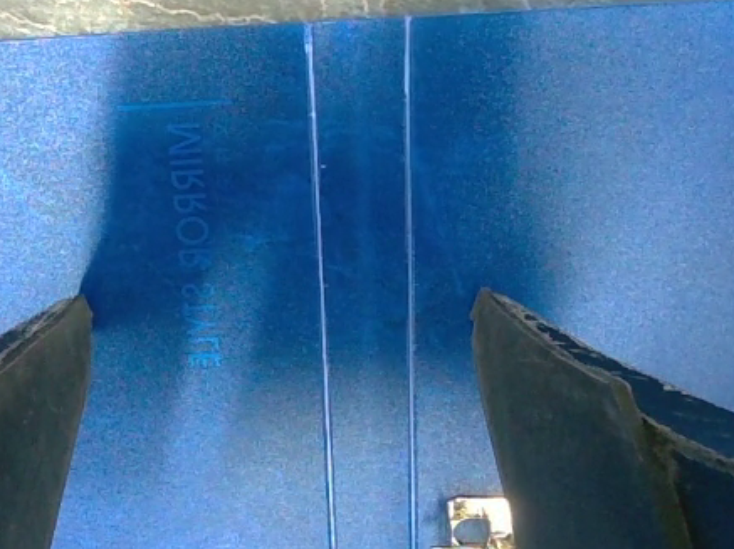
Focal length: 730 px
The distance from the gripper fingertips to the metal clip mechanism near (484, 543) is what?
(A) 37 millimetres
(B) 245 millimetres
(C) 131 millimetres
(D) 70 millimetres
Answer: D
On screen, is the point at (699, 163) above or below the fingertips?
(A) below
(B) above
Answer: B
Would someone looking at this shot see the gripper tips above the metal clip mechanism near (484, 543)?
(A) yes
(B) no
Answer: A
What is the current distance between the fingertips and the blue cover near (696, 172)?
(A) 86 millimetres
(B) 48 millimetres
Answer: A
